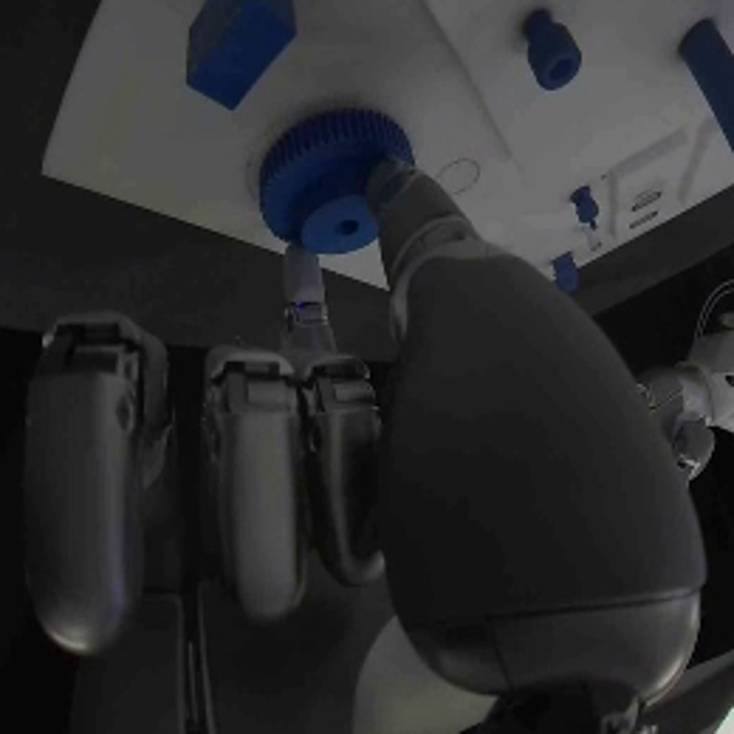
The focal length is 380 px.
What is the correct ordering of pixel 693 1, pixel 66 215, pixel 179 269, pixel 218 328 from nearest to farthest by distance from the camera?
pixel 693 1 < pixel 66 215 < pixel 179 269 < pixel 218 328

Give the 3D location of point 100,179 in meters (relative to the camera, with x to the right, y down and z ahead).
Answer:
(-0.091, -0.048, 0.103)

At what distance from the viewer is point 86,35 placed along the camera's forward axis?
67mm

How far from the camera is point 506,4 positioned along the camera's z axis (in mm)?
71

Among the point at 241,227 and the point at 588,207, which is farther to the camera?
the point at 588,207

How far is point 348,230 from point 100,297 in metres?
0.14

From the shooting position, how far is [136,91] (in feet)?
0.27

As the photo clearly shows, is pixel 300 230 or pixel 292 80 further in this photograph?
pixel 300 230

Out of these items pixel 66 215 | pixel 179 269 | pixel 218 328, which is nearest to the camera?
pixel 66 215

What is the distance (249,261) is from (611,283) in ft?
1.63

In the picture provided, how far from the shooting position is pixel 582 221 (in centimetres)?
20.0

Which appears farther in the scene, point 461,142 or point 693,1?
point 461,142

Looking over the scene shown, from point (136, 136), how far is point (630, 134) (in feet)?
0.72

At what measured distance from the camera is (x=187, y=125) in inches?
3.86

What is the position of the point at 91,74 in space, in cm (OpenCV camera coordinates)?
(-7.4, -5.8, 7.2)

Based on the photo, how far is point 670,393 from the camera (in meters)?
0.32

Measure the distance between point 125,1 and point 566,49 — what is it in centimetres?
10.5

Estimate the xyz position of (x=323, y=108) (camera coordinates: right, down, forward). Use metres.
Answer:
(-0.015, -0.065, 0.108)

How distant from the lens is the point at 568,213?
0.730ft

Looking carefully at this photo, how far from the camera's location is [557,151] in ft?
0.44

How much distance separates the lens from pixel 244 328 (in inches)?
10.34

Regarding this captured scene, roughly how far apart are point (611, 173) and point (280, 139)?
19.0 centimetres

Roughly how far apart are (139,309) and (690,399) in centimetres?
49.7
